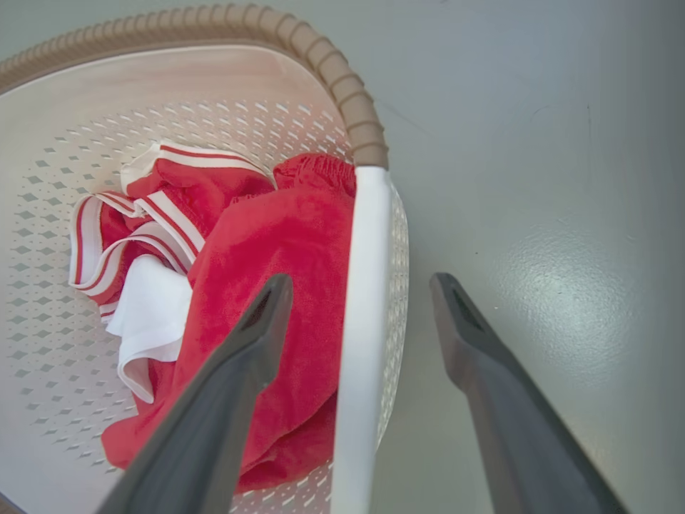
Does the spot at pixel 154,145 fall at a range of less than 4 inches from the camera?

no

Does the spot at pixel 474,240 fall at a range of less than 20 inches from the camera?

yes

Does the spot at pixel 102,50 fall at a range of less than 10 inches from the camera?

yes

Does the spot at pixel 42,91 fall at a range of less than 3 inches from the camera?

no

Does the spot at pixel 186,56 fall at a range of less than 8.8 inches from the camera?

yes

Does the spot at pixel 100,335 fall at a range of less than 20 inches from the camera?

yes

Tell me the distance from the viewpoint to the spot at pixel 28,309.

about 9.7 inches

